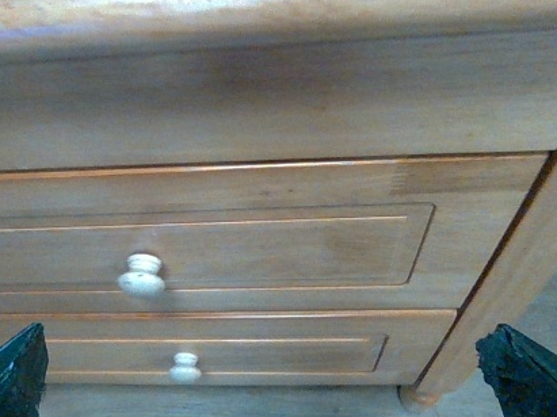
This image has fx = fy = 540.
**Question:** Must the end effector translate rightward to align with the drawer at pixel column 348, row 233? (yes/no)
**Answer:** Yes.

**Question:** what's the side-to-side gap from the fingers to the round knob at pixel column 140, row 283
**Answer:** Left: 4.5 cm.

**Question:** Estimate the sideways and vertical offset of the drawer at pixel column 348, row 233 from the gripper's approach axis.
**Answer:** Right: 5.8 cm / down: 6.8 cm.

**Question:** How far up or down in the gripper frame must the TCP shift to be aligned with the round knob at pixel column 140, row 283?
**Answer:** Down: 9.7 cm.

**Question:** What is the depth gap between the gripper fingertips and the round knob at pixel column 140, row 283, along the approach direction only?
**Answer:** 14.4 cm.

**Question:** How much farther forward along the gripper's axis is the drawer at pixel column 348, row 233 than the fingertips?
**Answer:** 14.6 cm.

